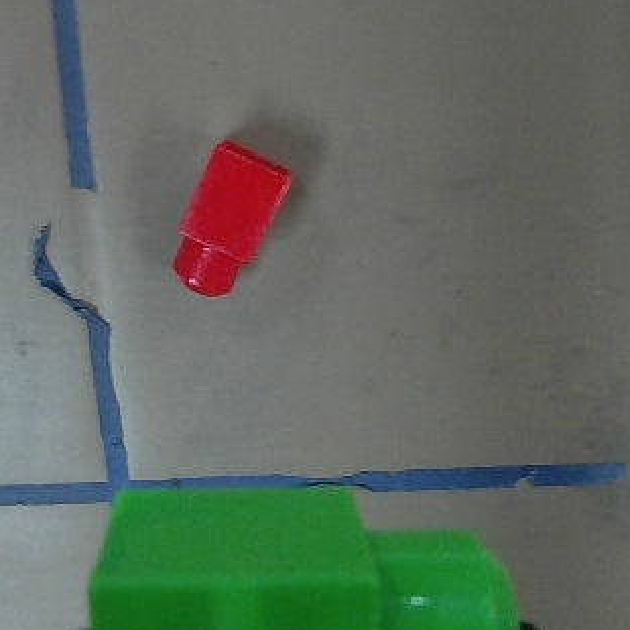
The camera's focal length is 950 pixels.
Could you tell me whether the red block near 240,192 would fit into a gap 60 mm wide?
Yes

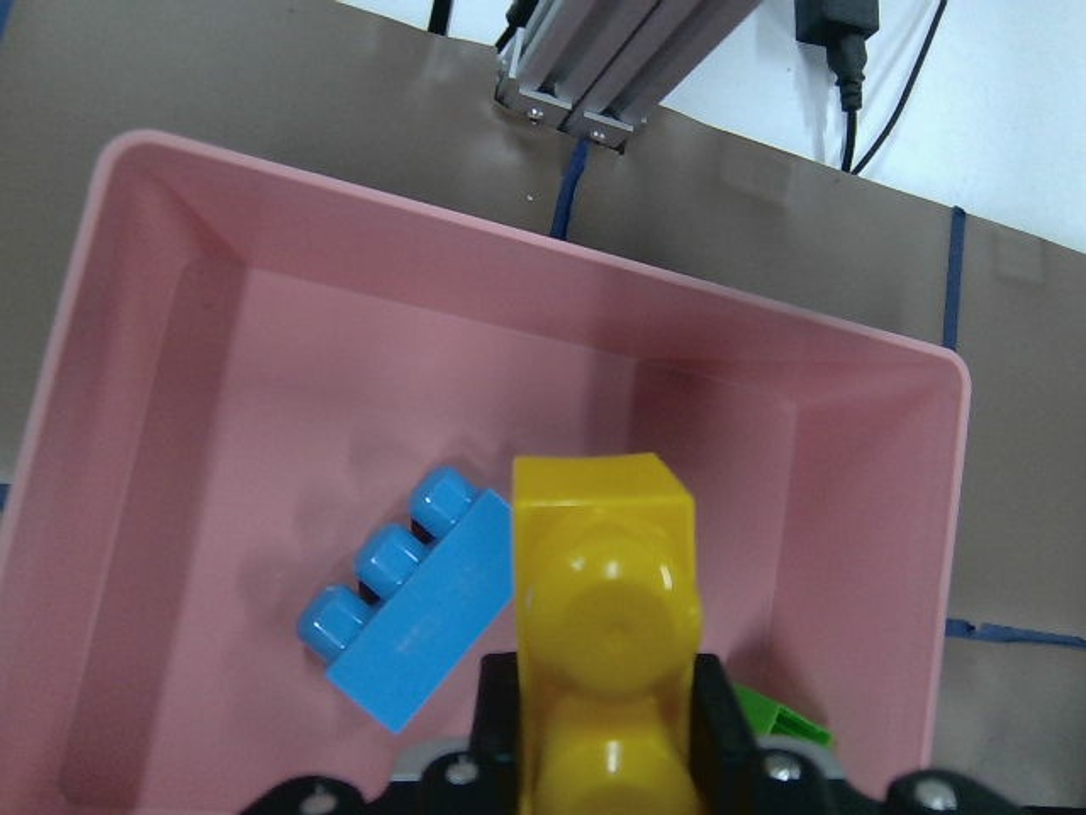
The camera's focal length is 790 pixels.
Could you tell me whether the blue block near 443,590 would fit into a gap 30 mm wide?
No

